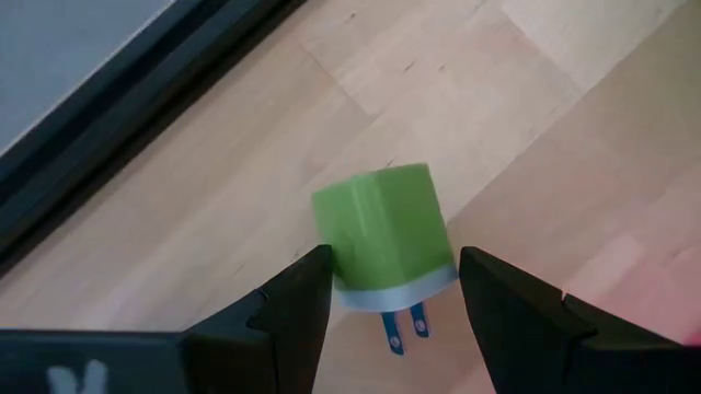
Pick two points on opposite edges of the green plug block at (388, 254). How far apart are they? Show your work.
True span ≈ 3.9 cm
Edges: (366, 174), (404, 308)
Apparent span = √((404 − 366)² + (308 − 174)²) = 139 px
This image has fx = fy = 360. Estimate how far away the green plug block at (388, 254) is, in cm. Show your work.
Depth = focal length × true span / apparent span = 360 × 3.9 / 139 = 10.1 cm
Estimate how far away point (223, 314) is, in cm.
6.4
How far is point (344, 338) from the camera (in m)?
0.132
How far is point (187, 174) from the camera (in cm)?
13.3
